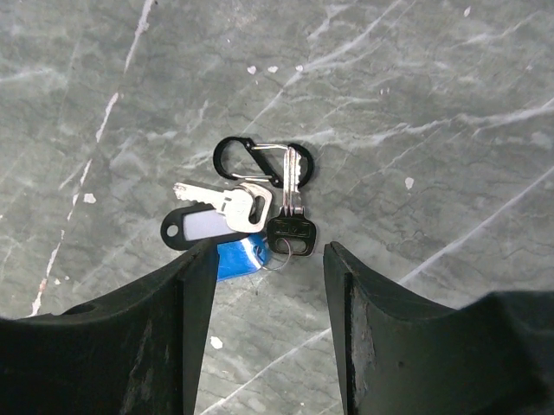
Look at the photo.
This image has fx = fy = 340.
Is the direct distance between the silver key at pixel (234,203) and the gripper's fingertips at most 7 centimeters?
yes

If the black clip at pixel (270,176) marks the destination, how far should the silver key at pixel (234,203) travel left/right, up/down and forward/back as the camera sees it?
right by 1.8 centimeters, then up by 1.3 centimeters, then back by 0.5 centimeters

